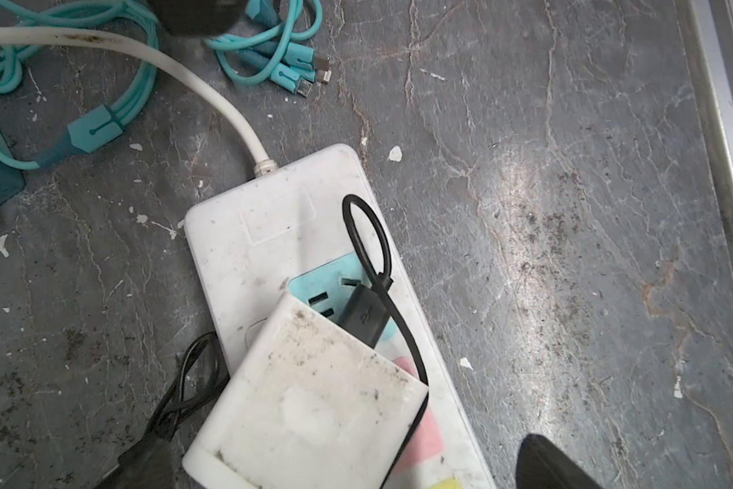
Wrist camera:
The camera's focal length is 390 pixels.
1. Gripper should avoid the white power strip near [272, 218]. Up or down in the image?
down
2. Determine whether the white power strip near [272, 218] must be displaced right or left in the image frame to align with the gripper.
right
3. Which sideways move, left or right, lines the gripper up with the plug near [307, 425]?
left
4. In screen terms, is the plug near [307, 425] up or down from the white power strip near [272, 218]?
down
